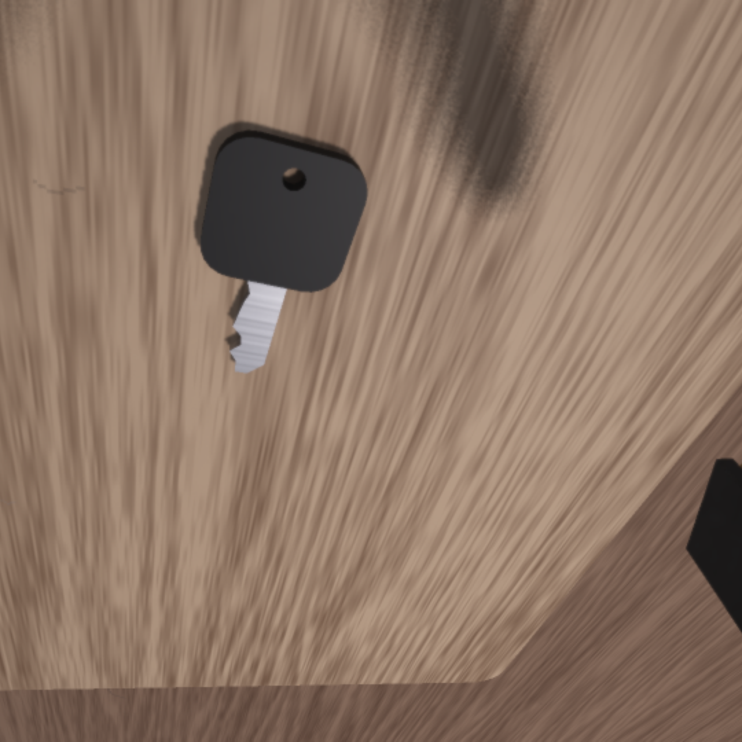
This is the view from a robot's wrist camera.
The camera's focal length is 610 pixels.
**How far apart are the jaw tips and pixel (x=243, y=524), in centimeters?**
9 centimeters.

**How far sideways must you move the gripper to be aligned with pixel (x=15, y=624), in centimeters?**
Left 9 centimeters.

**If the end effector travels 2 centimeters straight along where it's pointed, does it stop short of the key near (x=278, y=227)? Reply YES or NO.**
YES.

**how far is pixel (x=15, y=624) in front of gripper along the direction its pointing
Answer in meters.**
0.06 meters.

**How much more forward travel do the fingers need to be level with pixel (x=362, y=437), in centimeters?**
6 centimeters.

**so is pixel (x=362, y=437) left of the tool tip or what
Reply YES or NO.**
NO.

